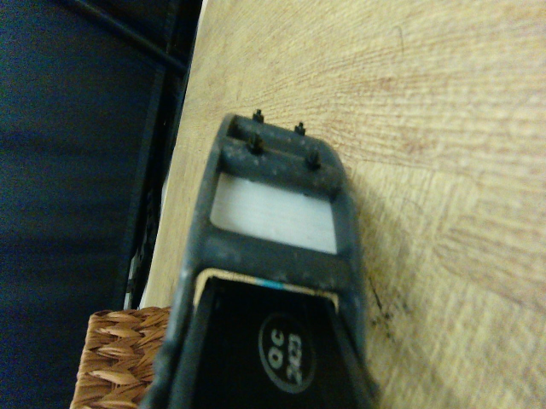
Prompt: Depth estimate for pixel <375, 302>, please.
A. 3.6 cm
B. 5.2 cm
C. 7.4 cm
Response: C.

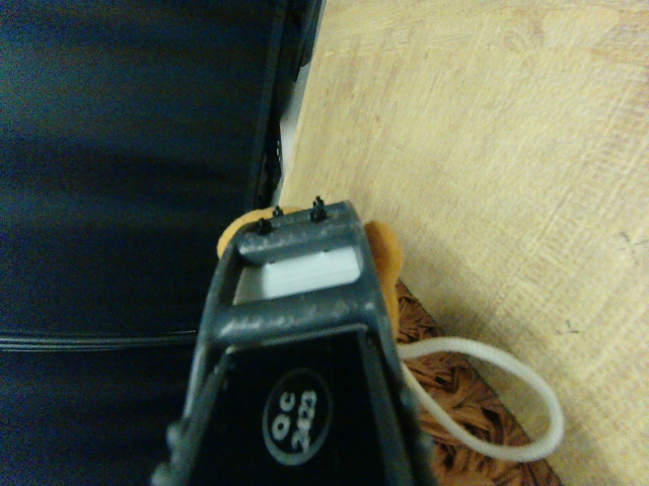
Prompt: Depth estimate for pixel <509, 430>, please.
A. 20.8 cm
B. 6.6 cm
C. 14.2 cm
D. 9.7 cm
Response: C.

